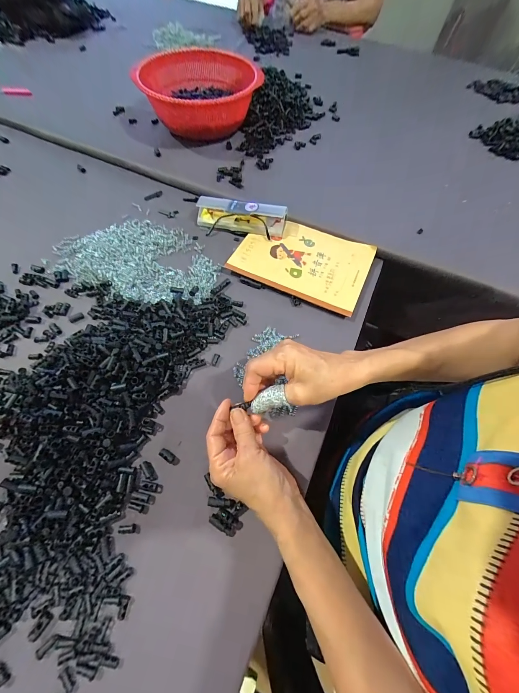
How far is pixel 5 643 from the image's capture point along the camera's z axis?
245mm

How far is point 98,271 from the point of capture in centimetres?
42.9

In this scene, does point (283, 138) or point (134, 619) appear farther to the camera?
point (283, 138)

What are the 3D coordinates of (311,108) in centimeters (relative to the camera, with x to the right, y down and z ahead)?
(12.6, -57.8, 66.8)

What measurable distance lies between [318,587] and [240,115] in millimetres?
715

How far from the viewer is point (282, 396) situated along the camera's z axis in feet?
0.93

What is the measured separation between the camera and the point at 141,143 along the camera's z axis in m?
0.58

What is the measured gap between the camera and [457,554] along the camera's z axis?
172 millimetres

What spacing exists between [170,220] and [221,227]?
0.10 meters

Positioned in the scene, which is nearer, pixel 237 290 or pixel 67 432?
pixel 67 432

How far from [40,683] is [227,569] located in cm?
17.2

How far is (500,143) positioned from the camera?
60.9 centimetres

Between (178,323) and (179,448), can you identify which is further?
(178,323)

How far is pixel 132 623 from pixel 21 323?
1.272 ft

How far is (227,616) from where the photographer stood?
0.26 meters

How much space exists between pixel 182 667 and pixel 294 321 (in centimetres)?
37.6

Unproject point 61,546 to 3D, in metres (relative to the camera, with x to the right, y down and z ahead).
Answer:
(-0.195, 0.197, 0.271)

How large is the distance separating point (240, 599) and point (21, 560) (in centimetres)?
21.4

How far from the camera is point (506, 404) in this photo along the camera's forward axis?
0.21 meters

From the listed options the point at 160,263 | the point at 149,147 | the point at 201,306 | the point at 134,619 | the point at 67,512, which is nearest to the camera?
the point at 134,619

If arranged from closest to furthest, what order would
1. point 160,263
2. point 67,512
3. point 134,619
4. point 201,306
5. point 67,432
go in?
1. point 134,619
2. point 67,512
3. point 67,432
4. point 201,306
5. point 160,263

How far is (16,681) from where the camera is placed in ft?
0.77

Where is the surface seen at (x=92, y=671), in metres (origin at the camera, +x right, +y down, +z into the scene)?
(-0.144, 0.280, 0.237)
